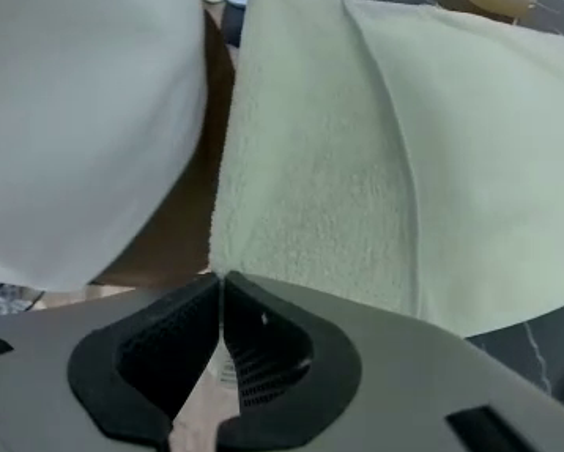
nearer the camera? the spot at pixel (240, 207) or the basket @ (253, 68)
I don't see any basket in this image.

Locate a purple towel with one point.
This image doesn't seem to have a purple towel in it.

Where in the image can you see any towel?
(418, 136)

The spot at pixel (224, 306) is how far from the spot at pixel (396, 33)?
Approx. 25.2 centimetres

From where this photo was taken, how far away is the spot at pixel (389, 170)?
Approx. 15.2 centimetres

